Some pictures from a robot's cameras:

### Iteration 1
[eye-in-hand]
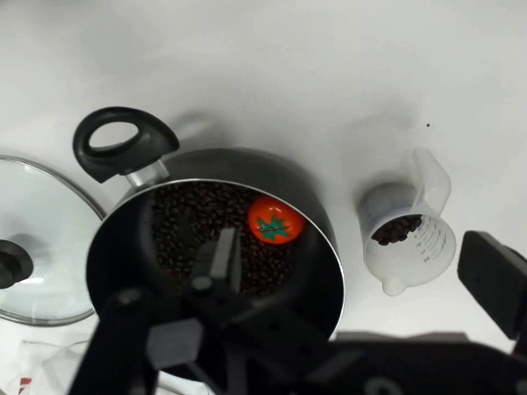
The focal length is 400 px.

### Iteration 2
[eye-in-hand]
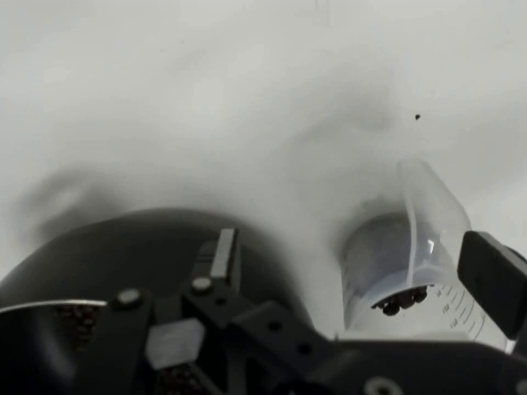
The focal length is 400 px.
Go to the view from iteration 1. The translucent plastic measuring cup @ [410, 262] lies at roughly 48.1 cm from the camera.
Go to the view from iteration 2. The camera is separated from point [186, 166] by 27.3 cm.
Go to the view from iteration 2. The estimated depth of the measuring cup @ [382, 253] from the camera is 24.7 cm.
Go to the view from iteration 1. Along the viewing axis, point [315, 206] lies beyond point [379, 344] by 30.6 cm.
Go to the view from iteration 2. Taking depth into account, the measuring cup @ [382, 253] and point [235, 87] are 13.6 cm apart.
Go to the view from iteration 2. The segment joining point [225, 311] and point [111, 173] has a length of 20.6 cm.
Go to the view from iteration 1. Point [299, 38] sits 37.4 cm from the camera.
